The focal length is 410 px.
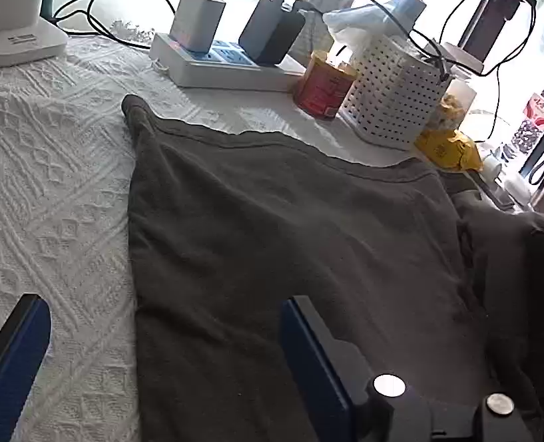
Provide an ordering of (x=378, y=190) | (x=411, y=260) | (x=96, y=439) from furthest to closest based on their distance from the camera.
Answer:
1. (x=378, y=190)
2. (x=411, y=260)
3. (x=96, y=439)

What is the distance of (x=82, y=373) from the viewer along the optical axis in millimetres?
147

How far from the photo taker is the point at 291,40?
1.348 feet

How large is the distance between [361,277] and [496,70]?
0.650 metres

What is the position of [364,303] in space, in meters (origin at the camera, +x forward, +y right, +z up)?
(0.227, 0.054, -0.046)

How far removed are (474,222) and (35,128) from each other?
1.233 ft

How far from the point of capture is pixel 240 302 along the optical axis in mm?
204

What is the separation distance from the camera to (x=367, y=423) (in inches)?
2.94

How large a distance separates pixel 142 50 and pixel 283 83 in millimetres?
160

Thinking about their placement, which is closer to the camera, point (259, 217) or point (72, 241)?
point (72, 241)

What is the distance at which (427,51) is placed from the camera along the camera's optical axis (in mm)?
397

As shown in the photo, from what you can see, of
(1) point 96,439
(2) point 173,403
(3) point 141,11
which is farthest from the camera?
(3) point 141,11

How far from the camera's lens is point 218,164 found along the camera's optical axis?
0.277 meters

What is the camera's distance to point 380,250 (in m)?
0.299

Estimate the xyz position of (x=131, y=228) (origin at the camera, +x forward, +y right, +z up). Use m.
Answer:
(0.209, -0.075, -0.004)

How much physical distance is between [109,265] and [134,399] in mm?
70

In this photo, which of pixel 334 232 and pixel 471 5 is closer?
pixel 334 232

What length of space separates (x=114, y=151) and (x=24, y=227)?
0.093 m

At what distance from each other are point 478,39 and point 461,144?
0.945 feet

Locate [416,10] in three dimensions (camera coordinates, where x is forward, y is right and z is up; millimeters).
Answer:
(402, 178, 228)

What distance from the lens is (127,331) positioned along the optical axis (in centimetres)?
17.2

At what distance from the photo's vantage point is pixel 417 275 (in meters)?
0.303

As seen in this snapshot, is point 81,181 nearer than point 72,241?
No
